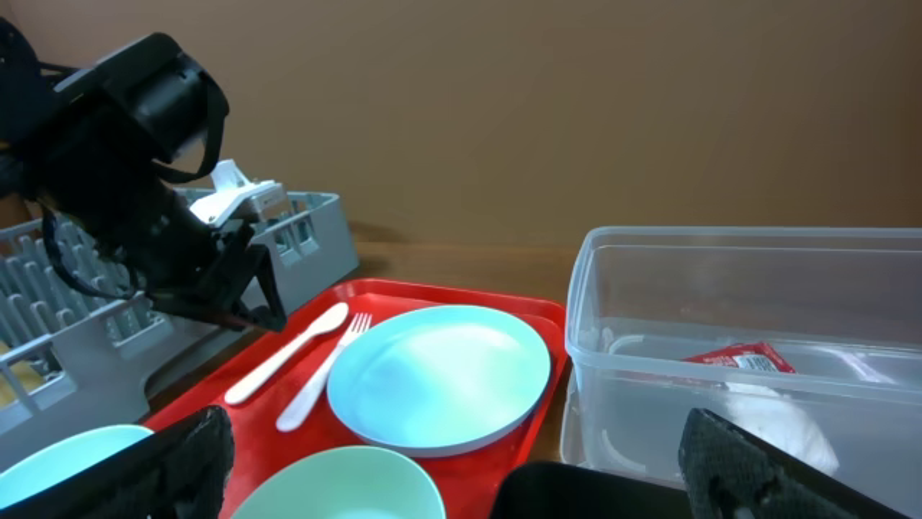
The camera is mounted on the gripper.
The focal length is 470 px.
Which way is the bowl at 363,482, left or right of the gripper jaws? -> Left, as far as I can tell.
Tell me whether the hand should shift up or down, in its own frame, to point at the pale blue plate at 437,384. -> It's down in the gripper's frame.
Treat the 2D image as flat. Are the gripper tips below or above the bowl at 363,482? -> In the 2D image, the gripper tips are above the bowl at 363,482.
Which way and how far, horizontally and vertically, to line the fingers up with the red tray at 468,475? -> 0.7 cm right and 18.7 cm down.
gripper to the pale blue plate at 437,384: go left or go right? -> Easy: left.
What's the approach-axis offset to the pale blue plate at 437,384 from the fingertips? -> I'd say 24.0 cm.
